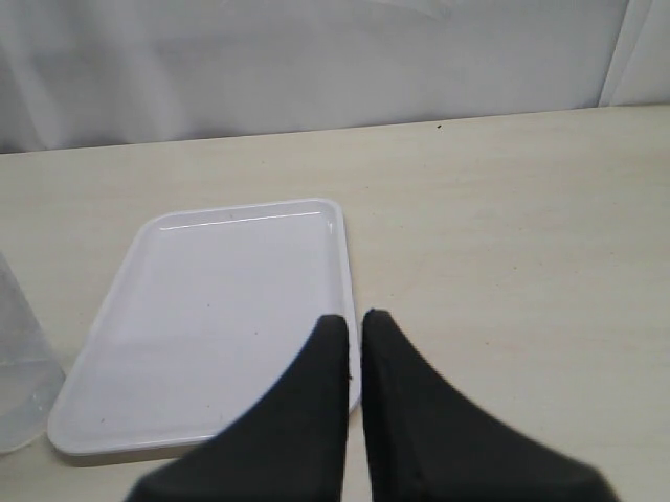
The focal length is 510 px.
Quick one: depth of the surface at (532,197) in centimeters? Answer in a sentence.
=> From the viewpoint of this photo, the surface at (532,197) is 49.9 cm away.
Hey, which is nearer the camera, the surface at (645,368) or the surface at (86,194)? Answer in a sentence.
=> Of the surface at (645,368) and the surface at (86,194), the shallower in depth is the surface at (645,368).
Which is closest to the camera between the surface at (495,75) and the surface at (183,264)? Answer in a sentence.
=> In this photo, of the surface at (495,75) and the surface at (183,264), the one closer to the camera is the surface at (183,264).
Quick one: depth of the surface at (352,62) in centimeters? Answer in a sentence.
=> From the lens, the surface at (352,62) is about 62.7 cm away.
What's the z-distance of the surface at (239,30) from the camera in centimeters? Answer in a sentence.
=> From the viewpoint of this photo, the surface at (239,30) is 61.1 cm away.
